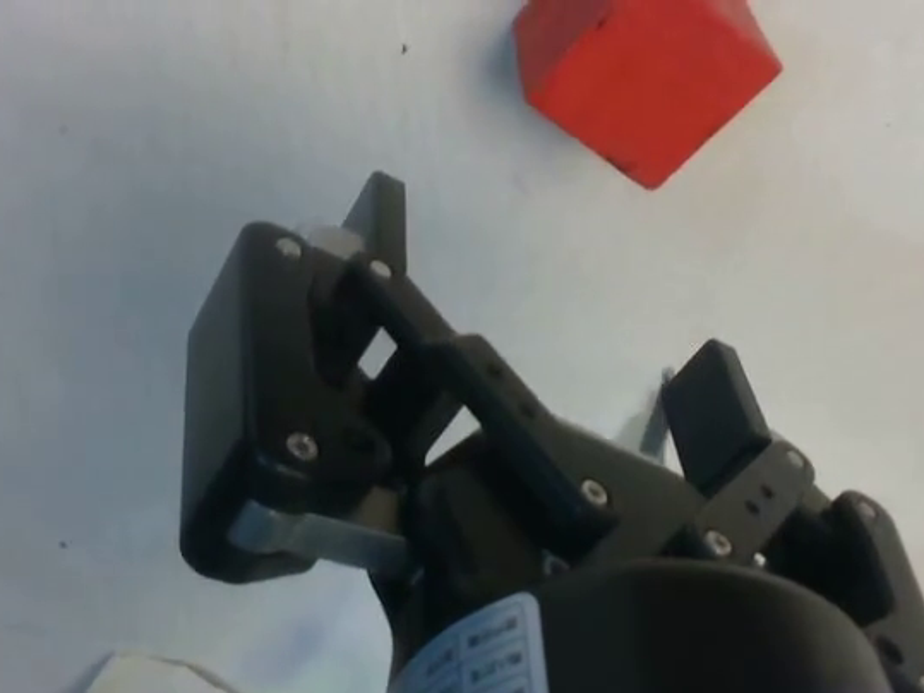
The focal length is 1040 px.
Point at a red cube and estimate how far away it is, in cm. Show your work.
Position in the image: (647, 78)
Edges: (523, 95), (756, 95)
Size in the image = 756 - 523 = 233 px
Physical size ~ 6.1 cm
Depth = focal length * physical size / size in the image = 1040 * 6.1 / 233 = 27.2 cm
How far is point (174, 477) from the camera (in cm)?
46.0
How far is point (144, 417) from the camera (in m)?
0.435
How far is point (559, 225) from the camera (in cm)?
36.7
